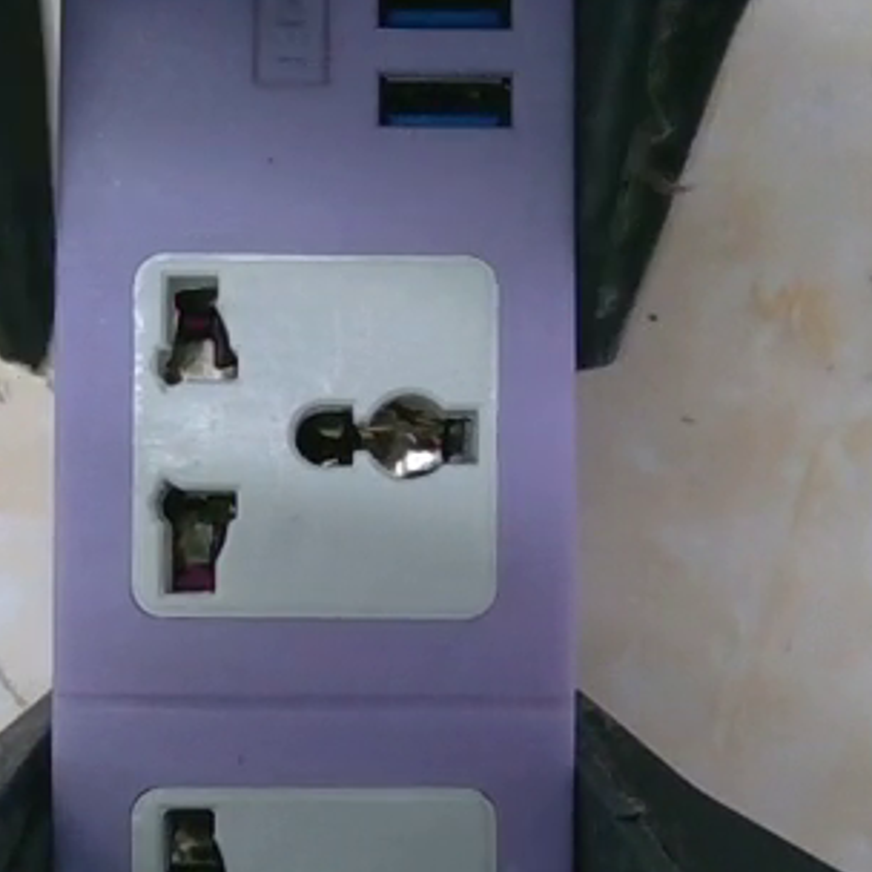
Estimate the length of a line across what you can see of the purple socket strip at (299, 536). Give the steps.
True span: about 4.7 cm
Edge pixels: (58, 536), (575, 536)
Span in the image = 575 - 58 = 517 px
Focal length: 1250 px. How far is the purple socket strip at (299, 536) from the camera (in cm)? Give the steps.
Depth = focal length * true span / span in the image = 1250 * 4.7 / 517 = 11.4 cm
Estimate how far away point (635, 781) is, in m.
0.111
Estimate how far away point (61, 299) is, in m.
0.114
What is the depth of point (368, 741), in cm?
11.3
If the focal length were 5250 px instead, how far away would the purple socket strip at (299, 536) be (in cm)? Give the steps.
Depth = focal length * true span / span in the image = 5250 * 4.7 / 517 = 47.7 cm
